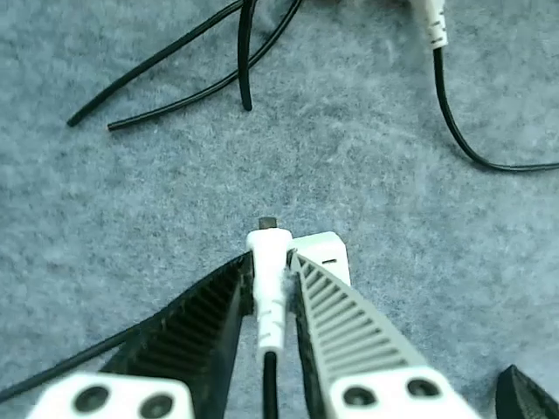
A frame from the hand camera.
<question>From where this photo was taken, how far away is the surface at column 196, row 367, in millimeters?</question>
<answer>84</answer>
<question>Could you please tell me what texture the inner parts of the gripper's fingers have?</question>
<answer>Ridged, with parallel ribs</answer>
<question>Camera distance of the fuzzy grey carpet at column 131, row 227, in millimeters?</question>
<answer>183</answer>
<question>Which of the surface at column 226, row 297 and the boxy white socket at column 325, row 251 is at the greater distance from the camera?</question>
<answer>boxy white socket at column 325, row 251</answer>
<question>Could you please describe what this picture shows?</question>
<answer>A gripper holds a slim white connector on a black cable above a grey, fuzzy surface, with a boxy white piece just behind it and more black cables lying around.</answer>
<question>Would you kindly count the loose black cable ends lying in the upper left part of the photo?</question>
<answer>There are three loose black cable ends there.</answer>
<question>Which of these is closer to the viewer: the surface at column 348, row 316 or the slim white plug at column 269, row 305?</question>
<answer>surface at column 348, row 316</answer>
